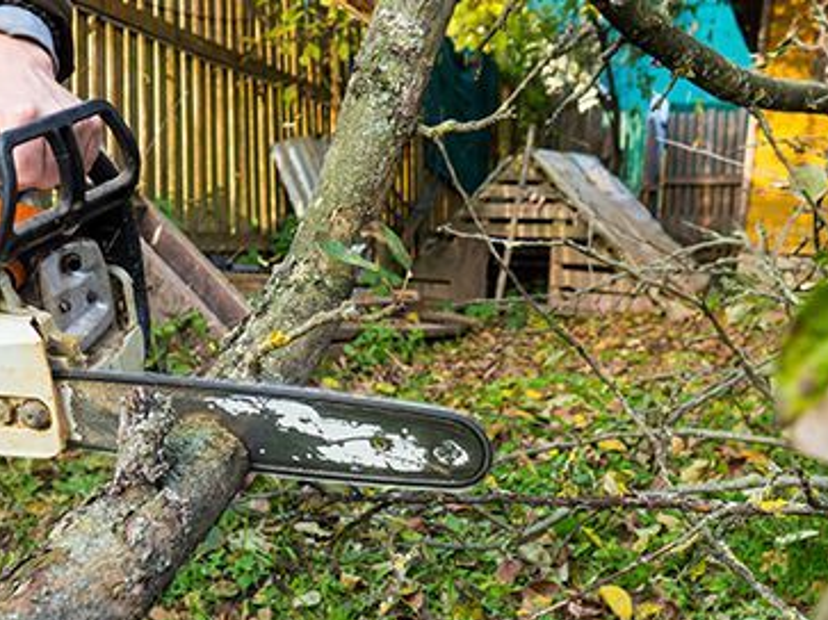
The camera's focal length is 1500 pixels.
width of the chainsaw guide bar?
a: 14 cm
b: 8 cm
b

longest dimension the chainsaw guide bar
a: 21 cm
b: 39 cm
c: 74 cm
b

